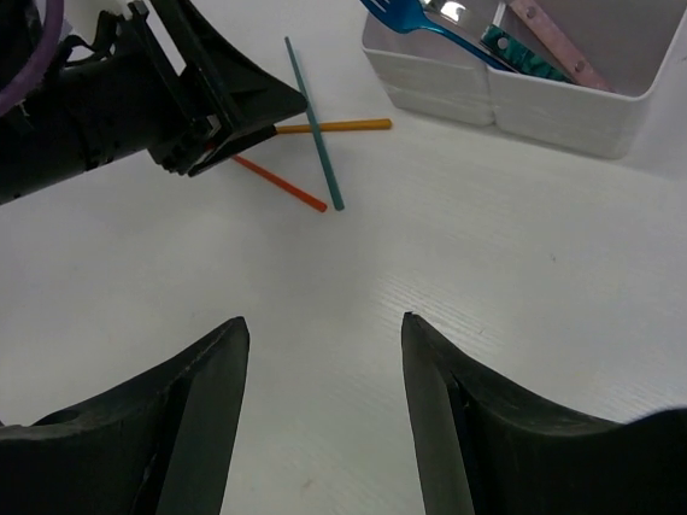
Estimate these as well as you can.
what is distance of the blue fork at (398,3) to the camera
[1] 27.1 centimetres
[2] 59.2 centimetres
1
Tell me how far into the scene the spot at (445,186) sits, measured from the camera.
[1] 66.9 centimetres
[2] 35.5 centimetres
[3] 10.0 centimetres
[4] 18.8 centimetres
2
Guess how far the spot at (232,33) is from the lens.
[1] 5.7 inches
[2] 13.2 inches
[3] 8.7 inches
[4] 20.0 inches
4
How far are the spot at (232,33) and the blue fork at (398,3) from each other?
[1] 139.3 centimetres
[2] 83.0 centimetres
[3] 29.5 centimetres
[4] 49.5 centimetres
3
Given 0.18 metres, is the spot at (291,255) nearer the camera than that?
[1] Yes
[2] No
2
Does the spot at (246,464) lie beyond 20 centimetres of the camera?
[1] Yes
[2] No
1
